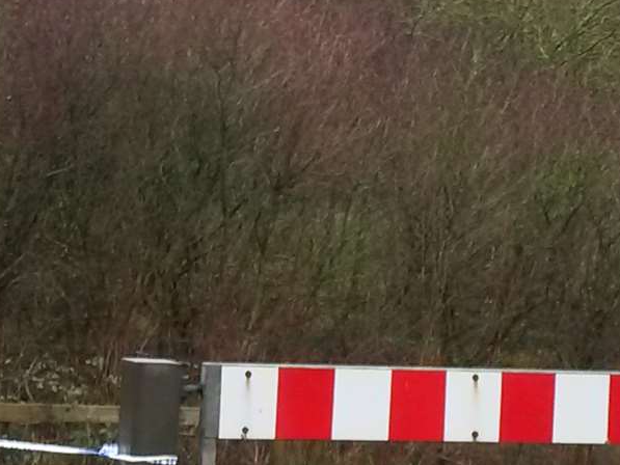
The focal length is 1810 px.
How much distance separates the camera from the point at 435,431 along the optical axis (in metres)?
6.35

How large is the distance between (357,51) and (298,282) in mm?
3941

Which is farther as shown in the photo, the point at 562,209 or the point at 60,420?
the point at 562,209

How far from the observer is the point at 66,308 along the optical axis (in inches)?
519

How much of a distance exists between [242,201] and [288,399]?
7232mm

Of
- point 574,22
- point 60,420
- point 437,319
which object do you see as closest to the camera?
point 60,420

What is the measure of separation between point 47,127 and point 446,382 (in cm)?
806

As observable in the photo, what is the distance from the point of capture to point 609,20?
20276 mm

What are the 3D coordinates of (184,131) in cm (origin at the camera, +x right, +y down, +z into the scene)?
(-94, -76, 1358)

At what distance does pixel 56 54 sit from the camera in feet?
46.2

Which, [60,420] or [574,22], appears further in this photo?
[574,22]

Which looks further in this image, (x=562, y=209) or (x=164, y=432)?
(x=562, y=209)

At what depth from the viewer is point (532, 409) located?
6.45 meters

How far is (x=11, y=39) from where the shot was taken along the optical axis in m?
14.3

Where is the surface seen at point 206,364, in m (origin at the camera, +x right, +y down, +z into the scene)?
(-0.35, 0.45, 6.09)

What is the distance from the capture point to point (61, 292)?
13.3m

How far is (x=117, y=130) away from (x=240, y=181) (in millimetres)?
1036

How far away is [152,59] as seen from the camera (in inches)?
545

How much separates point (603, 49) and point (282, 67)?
6.73 m

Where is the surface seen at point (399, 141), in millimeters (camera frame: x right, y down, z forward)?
(685, -704, 14342)

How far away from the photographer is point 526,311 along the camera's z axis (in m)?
13.4

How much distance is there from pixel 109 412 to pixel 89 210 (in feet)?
18.2

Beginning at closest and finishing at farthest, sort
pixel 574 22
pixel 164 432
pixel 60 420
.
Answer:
pixel 164 432 < pixel 60 420 < pixel 574 22
